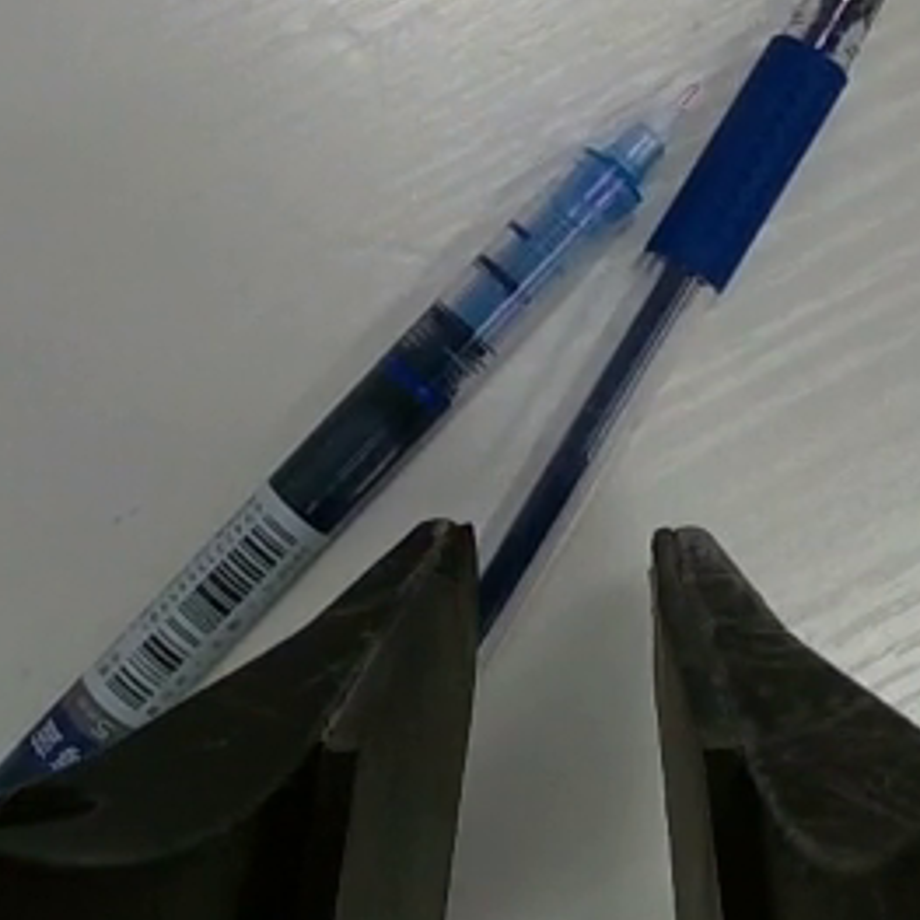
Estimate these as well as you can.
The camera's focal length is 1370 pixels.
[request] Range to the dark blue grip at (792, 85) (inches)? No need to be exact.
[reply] roughly 6 in
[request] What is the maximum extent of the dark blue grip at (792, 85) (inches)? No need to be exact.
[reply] roughly 1 in
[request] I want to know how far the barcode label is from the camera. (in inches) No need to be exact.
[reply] roughly 6 in
